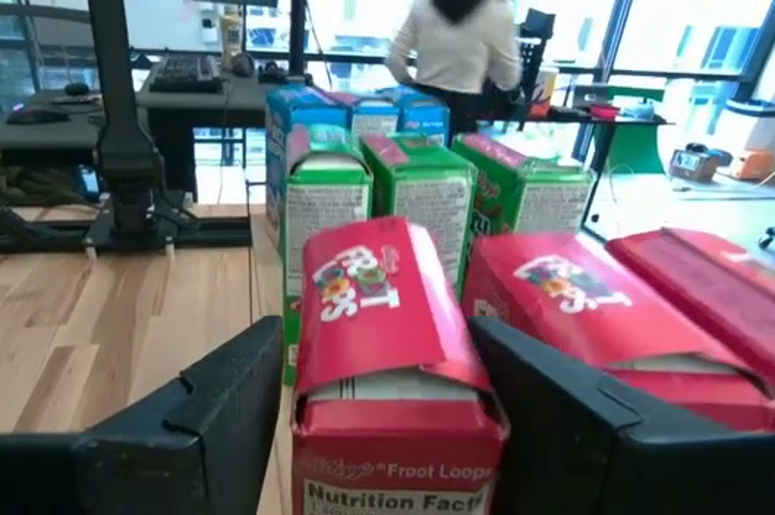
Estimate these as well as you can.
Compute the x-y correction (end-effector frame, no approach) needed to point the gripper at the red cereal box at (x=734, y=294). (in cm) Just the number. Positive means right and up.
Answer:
(9.3, 0.2)
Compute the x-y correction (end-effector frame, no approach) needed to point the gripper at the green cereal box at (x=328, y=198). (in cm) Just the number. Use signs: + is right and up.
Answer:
(-1.4, 0.5)
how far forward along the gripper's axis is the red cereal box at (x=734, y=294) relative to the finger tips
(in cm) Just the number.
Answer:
1.4
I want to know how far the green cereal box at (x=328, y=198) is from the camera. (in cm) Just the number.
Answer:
20.7
